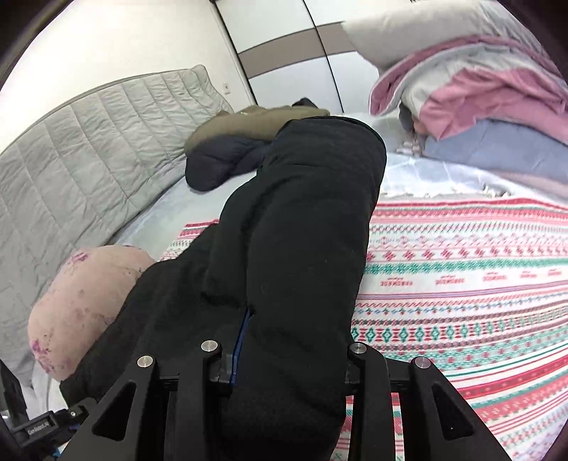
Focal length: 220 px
From the lens, the big bed at (462, 255) is about 21 centimeters away.
The z-distance from the camera to pixel (326, 346) is 8 centimeters.
Pixel (265, 339) has a depth from the camera of 8 centimeters.
The direct distance between pixel (170, 388) and the big bed at (462, 255) works out to 31 centimeters.
